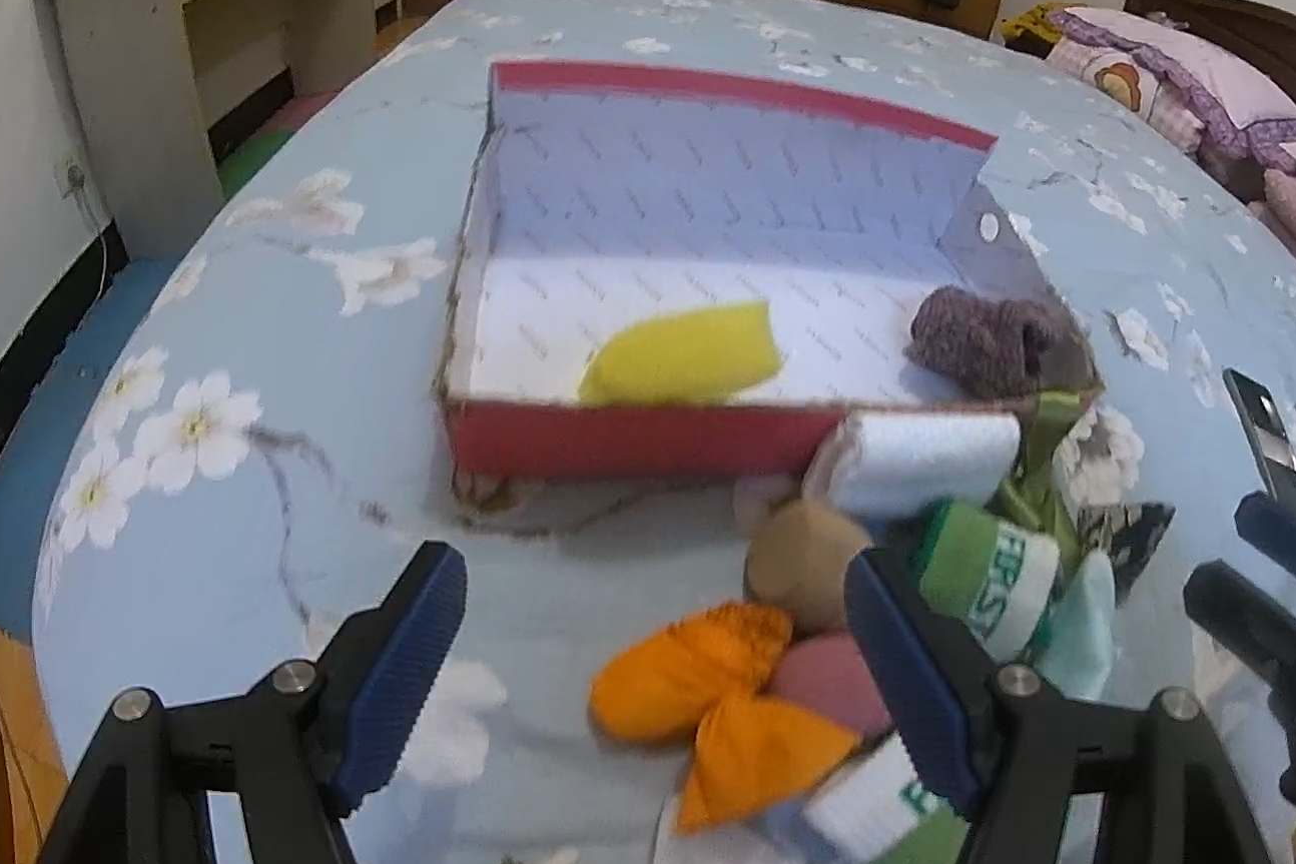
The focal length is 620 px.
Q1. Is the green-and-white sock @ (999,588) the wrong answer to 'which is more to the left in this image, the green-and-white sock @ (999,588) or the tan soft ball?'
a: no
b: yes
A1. b: yes

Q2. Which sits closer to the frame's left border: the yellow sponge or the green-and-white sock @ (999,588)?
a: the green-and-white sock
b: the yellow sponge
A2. b: the yellow sponge

